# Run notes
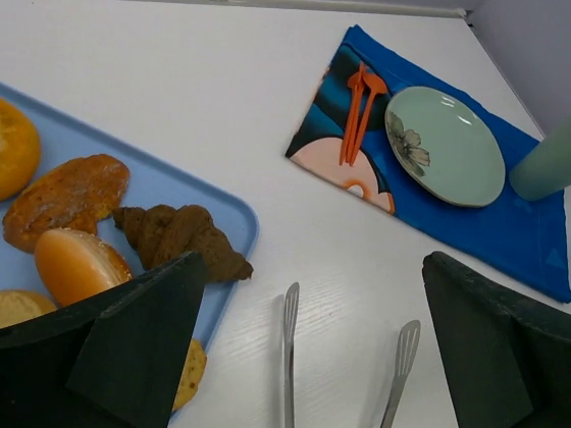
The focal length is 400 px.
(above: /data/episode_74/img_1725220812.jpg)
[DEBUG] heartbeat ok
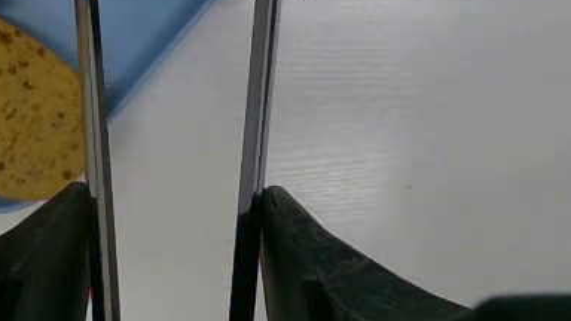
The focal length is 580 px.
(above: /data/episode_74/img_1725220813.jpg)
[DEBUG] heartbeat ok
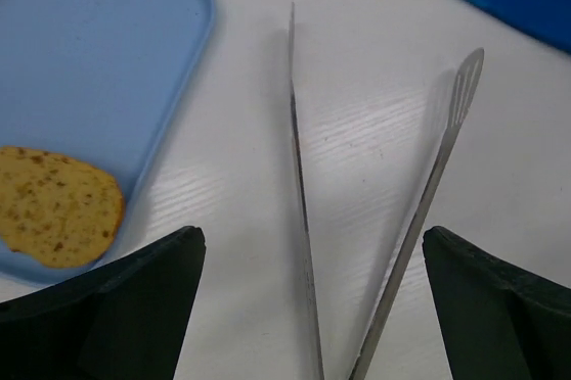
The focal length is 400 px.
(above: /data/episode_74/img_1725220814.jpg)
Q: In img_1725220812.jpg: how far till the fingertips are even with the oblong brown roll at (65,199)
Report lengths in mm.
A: 127
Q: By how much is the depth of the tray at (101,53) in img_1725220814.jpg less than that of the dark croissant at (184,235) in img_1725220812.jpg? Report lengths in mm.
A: 62
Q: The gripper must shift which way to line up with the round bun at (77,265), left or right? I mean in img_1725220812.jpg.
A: left
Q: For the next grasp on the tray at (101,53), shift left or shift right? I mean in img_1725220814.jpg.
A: left
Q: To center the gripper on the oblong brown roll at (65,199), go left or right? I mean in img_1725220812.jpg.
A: left
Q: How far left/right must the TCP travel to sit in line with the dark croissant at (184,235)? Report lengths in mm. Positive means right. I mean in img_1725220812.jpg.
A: -108
